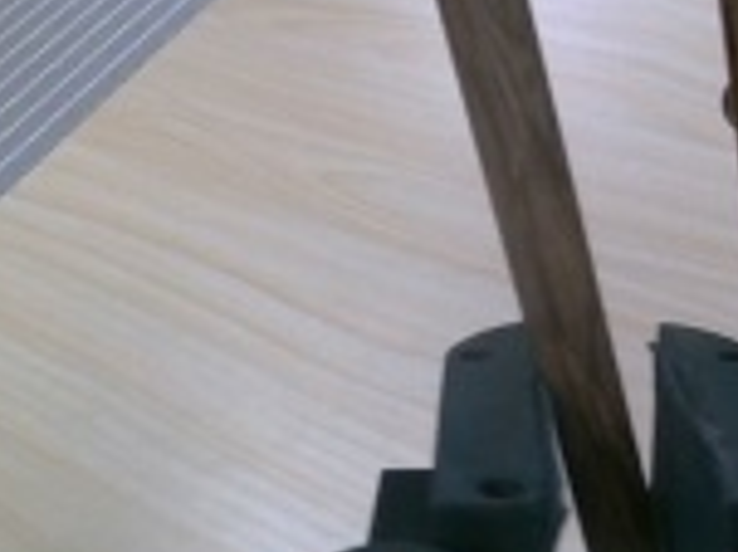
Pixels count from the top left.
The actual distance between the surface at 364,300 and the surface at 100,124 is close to 15.1 cm.
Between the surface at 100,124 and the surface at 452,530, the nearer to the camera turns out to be the surface at 452,530.
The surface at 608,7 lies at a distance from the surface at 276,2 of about 14.0 cm.
